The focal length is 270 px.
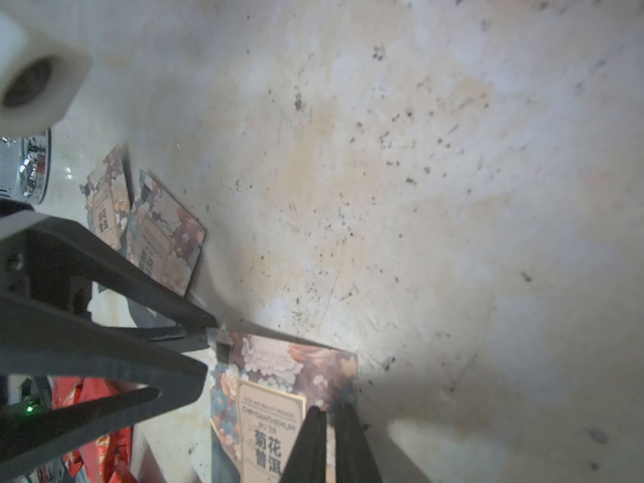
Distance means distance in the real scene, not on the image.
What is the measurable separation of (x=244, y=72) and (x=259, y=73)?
0.42 inches

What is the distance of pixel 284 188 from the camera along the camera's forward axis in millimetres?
109

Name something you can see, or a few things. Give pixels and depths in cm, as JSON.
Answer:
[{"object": "black tea bag", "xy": [272, 397], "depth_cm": 11.1}]

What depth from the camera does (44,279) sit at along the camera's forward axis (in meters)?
0.111

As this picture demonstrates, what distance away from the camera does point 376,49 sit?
0.283 feet

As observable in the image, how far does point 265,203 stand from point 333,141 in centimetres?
3.9

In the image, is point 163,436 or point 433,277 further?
point 163,436

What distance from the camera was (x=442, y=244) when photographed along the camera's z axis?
0.074 metres

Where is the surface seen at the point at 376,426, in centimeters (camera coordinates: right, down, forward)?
(1.8, 5.7, 8.5)

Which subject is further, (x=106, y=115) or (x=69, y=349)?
(x=106, y=115)

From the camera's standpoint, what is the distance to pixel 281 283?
0.110 meters

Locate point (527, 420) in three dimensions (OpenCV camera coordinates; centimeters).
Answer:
(5.0, 4.1, 6.2)

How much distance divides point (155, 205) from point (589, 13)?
19.9 centimetres

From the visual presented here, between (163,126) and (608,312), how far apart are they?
0.207 meters

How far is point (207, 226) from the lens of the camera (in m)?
0.142

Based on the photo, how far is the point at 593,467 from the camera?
2.14 inches

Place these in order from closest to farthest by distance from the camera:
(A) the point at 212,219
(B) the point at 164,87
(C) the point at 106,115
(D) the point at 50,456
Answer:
(D) the point at 50,456 → (A) the point at 212,219 → (B) the point at 164,87 → (C) the point at 106,115

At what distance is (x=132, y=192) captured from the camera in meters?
0.196
